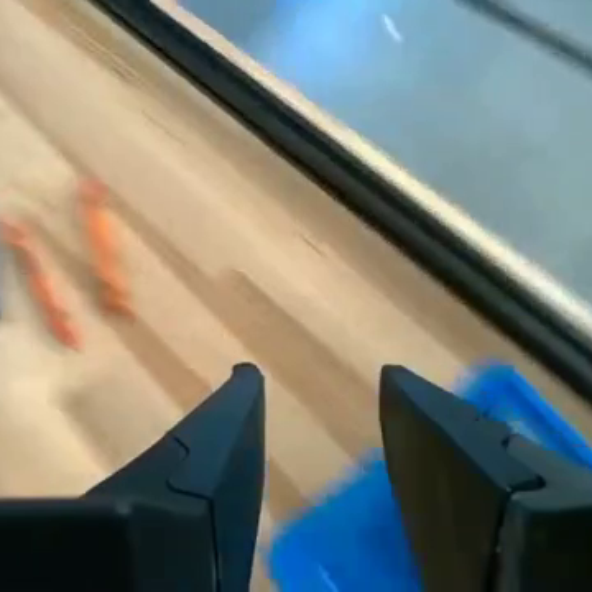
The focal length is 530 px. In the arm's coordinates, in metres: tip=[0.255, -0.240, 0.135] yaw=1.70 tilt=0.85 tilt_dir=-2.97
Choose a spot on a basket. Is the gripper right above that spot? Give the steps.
Basket: pixel (311, 535)
Where the gripper would land: (321, 490)
Error right in the picture ≈ -0.004 m
Error up in the picture ≈ -0.022 m
Picture right, in the arm's axes = (cos(yaw), sin(yaw)) = (cos(1.70), sin(1.70)) = (-0.129, 0.992)
Picture up, in the arm's axes = (-sin(yaw), cos(yaw)) = (-0.992, -0.129)
Move = error right × picture right + error up × picture up = -0.004 × (-0.129, 0.992) + (-0.022) × (-0.992, -0.129) = (0.022, -0.001) m
Target = tip + move = (0.255, -0.240) + (0.022, -0.001) = (0.277, -0.241) m
Length of the move = √(0.022² + (-0.001)²) = 0.022 m
Lined up (within 0.02 m)? 0.022 ≥ 0.02, so no
